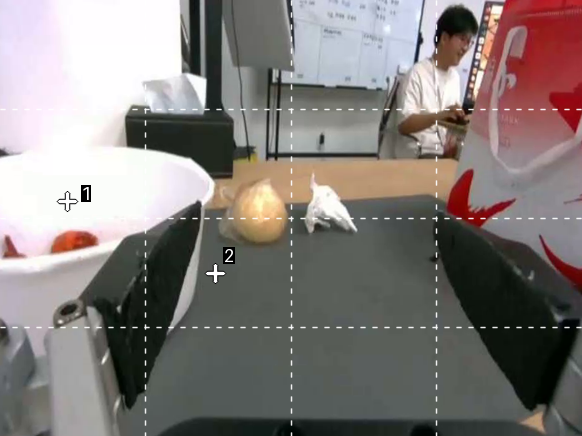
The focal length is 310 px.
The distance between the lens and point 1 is 353 millimeters.
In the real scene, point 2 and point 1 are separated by 183 millimeters, point to point.
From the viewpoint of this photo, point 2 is 367 millimeters away.
